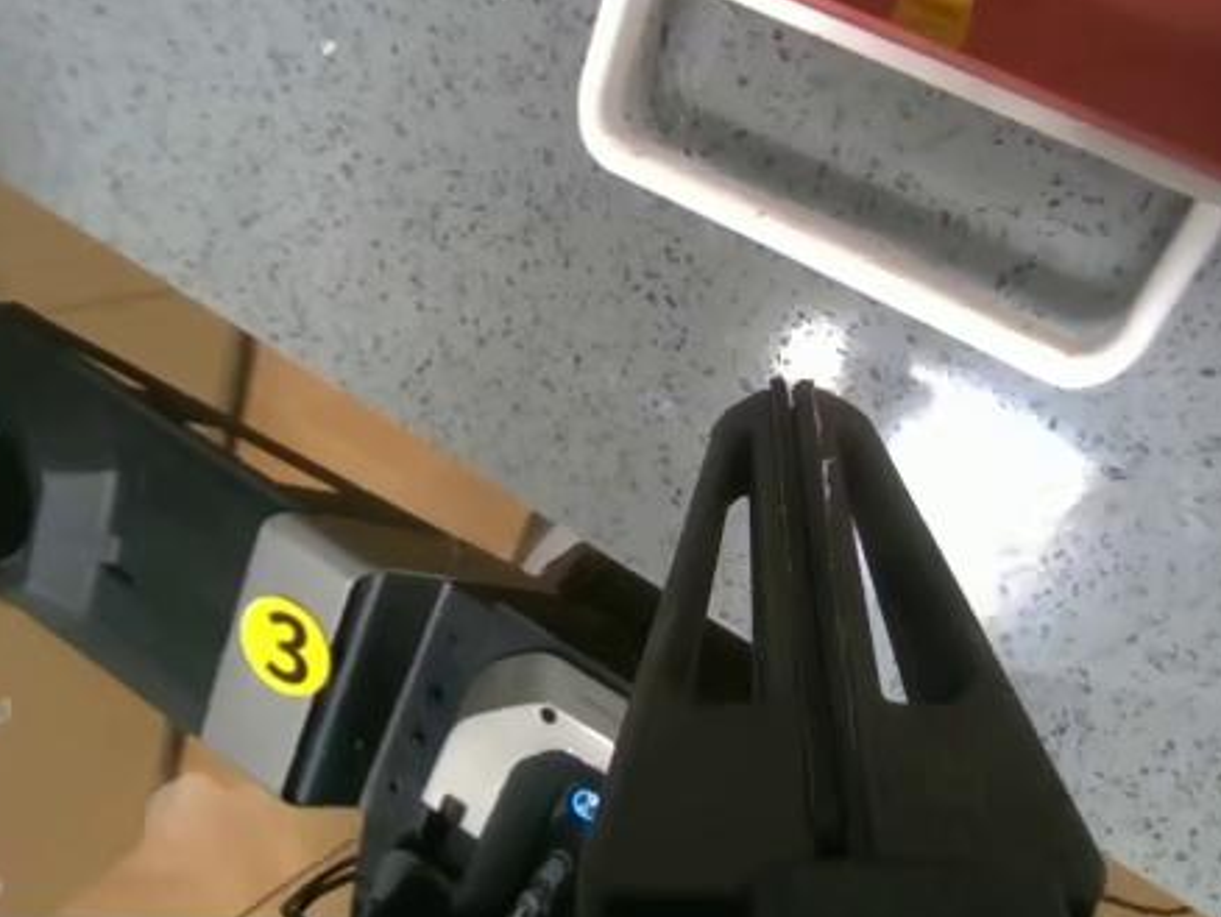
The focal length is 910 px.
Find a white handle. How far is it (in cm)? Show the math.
Location: (846, 252)
Opposite edges: (592, 42), (1175, 301)
Size in the image = sqrt((1175 - 592)**2 + (301 - 42)**2) = 638 px
True size ~ 14.8 cm
Distance from the camera = focal length * true size / size in the image = 910 * 14.8 / 638 = 21.1 cm
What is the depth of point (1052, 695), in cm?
26.6
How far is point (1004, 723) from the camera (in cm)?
7.2
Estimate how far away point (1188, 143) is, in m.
0.211
